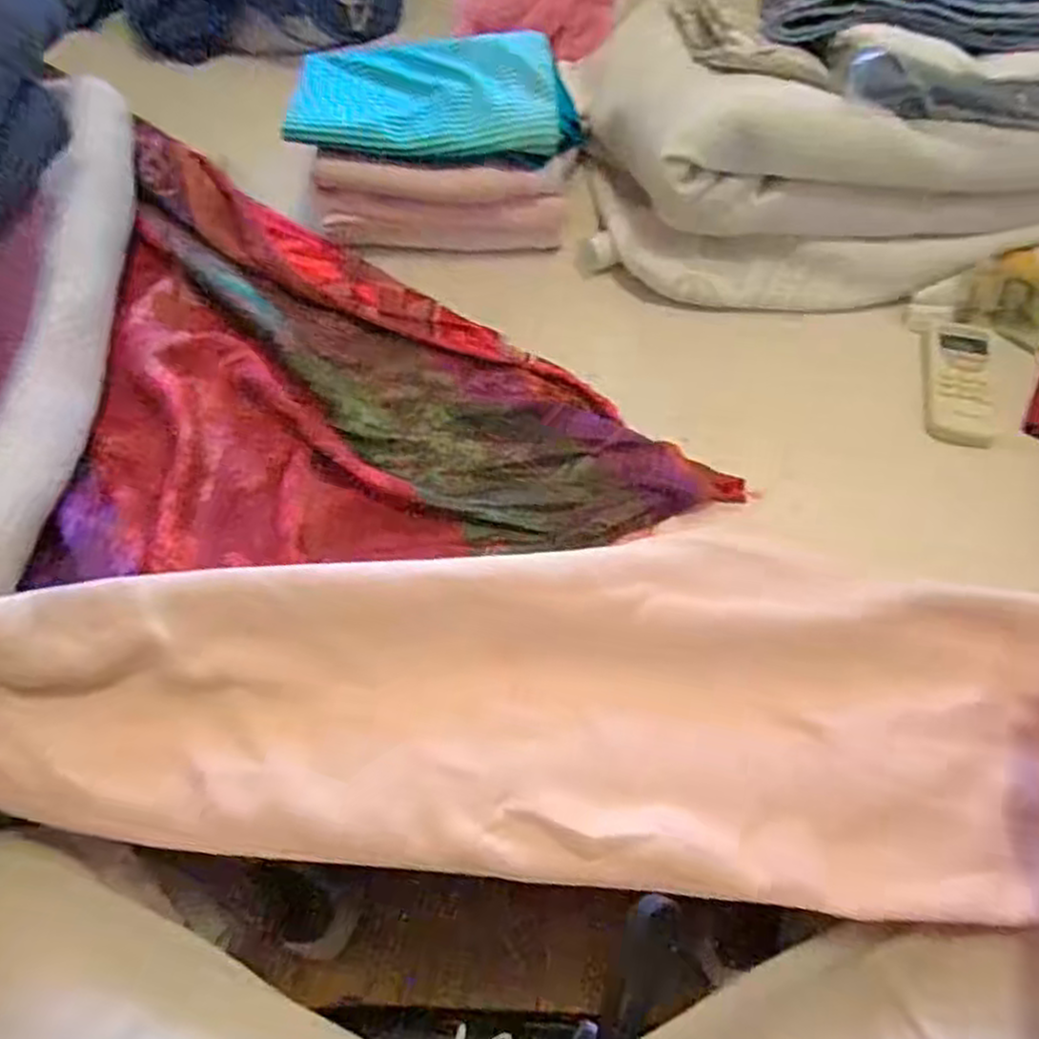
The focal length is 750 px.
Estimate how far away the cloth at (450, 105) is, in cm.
66.8
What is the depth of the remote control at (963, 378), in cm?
64.3
